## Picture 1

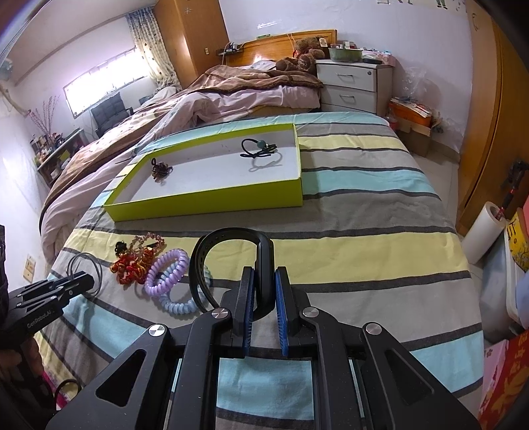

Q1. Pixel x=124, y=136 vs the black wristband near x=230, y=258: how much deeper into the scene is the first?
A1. approx. 57.9 centimeters

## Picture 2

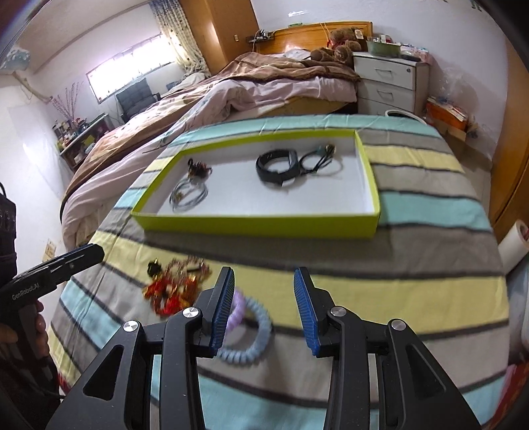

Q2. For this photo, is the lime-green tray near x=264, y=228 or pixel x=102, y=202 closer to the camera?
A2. the lime-green tray near x=264, y=228

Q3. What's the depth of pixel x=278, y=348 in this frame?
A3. approx. 12.5 centimeters

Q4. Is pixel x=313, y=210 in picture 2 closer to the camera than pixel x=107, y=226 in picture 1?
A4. yes

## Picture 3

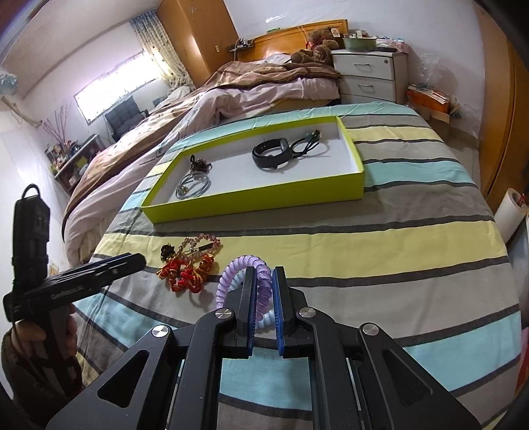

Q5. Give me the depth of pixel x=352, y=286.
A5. approx. 13.9 centimeters

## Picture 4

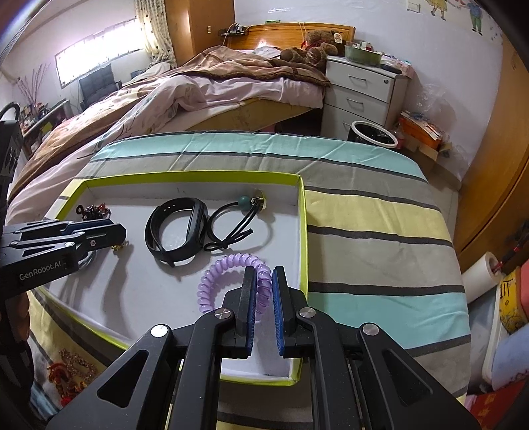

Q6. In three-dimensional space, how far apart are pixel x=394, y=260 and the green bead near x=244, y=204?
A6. approx. 14.1 centimeters

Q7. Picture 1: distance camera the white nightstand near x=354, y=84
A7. approx. 92.9 centimeters

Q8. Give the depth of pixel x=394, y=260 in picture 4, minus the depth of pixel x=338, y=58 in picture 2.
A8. -77.8 centimeters

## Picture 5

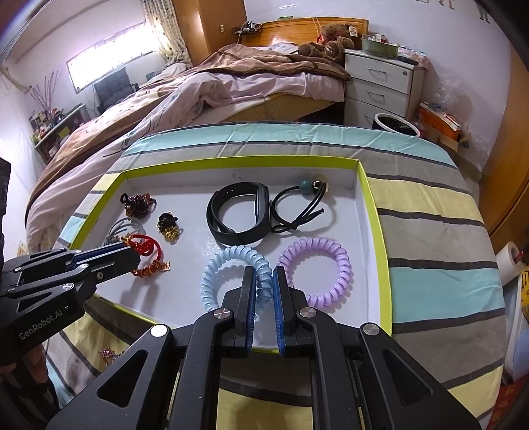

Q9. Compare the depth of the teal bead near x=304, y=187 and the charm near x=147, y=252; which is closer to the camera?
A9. the charm

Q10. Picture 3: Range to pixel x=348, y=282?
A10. approx. 14.3 centimeters

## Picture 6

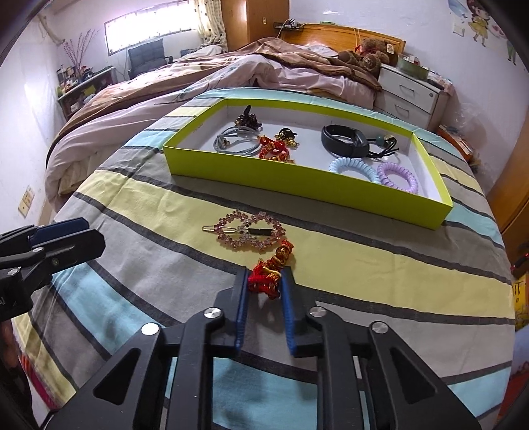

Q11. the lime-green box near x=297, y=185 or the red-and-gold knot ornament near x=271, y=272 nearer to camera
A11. the red-and-gold knot ornament

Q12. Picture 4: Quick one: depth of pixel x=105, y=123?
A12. approx. 57.8 centimeters

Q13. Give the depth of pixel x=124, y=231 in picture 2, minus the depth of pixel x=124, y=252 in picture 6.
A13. 11.5 centimeters

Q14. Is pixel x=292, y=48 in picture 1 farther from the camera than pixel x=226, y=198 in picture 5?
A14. yes

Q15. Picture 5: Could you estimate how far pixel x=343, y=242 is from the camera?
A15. approx. 15.0 centimeters

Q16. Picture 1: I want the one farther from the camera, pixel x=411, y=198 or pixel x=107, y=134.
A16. pixel x=107, y=134

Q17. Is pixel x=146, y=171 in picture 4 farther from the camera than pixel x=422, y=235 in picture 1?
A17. yes

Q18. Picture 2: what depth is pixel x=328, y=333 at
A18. approx. 6.9 centimeters

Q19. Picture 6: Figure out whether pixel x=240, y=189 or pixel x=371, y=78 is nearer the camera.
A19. pixel x=240, y=189

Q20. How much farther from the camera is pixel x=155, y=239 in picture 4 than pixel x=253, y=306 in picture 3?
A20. 6.7 centimeters

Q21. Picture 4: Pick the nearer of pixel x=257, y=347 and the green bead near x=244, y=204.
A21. pixel x=257, y=347

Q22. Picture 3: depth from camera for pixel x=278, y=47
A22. approx. 151.0 centimeters

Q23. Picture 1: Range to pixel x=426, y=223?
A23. approx. 15.7 centimeters

